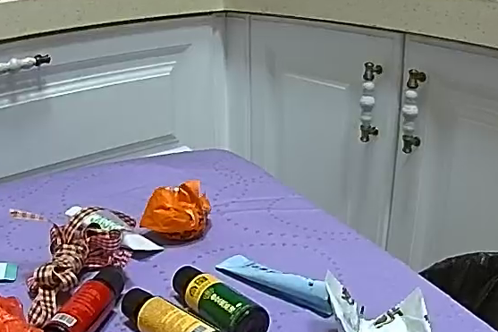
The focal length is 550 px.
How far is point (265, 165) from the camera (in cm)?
105.8
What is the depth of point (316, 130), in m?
0.91
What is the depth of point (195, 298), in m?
0.32
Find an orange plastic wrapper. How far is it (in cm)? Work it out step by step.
Pixel: (175, 213)
Edge pixels: (151, 196), (208, 221)
Apparent size = sqrt((208 - 151)**2 + (221 - 196)**2) = 62 px
Actual size ~ 4.5 cm
Distance from the camera = focal length * actual size / apparent size = 550 * 4.5 / 62 = 39.9 cm
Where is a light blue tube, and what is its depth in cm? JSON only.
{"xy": [290, 285], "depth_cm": 33.2}
